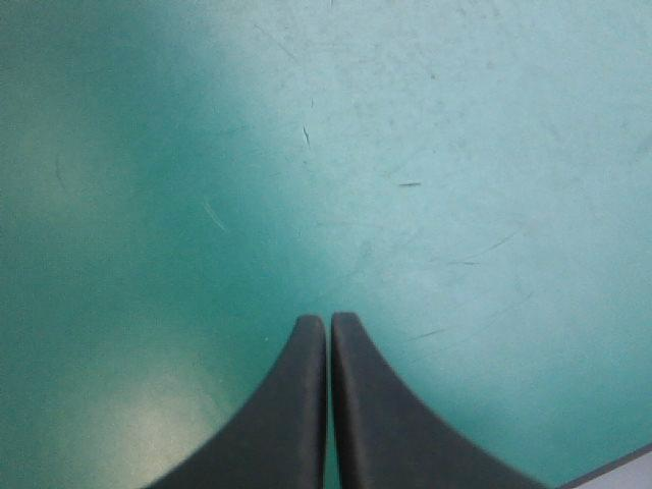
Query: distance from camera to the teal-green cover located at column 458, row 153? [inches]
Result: 9.1
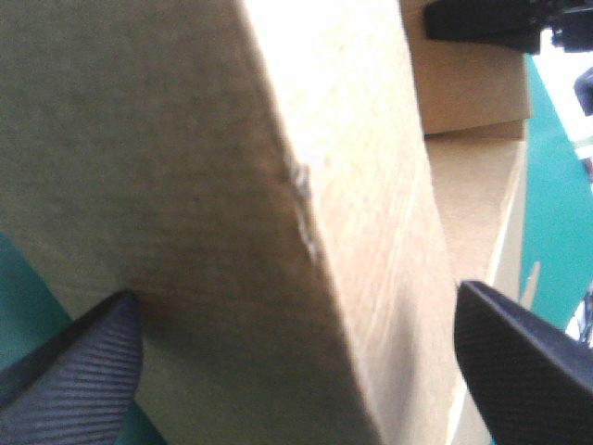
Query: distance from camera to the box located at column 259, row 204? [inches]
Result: 3.1
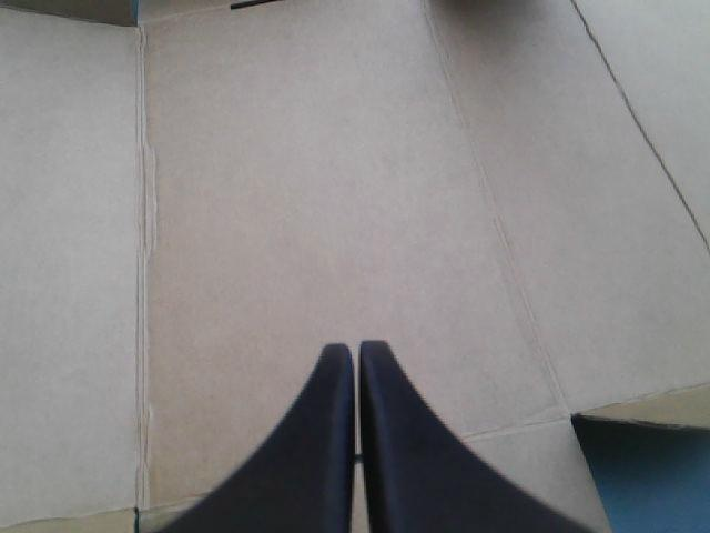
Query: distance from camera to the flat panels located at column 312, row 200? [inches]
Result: 13.3
